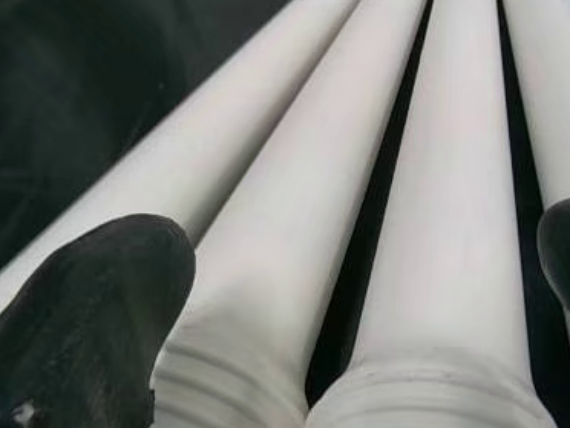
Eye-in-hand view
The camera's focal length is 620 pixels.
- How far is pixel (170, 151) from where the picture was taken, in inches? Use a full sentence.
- Along the camera's viewing axis, pixel (170, 151) is 7.3 inches out.
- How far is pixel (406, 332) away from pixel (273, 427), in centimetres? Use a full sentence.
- The actual distance between pixel (406, 332) and pixel (273, 427) is close to 3.0 centimetres.
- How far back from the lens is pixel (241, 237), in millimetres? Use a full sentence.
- The z-distance from the camera to pixel (241, 237) is 148 millimetres.
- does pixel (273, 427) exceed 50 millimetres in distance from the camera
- yes
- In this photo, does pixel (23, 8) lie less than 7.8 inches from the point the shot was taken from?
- no
